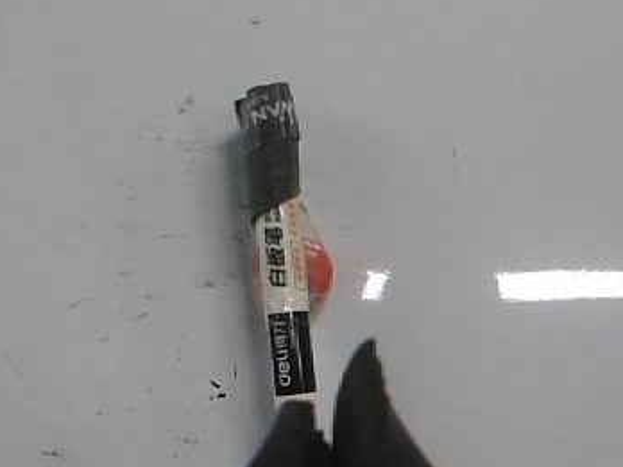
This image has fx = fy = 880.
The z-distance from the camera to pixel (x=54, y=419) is 12.6 inches.
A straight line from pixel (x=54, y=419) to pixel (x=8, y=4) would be 6.1 inches long.
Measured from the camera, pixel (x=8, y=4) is 13.3 inches away.
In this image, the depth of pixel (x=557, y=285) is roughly 12.7 inches.
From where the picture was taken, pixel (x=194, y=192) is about 13.0 inches away.
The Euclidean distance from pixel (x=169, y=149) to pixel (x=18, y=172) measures 2.2 inches.
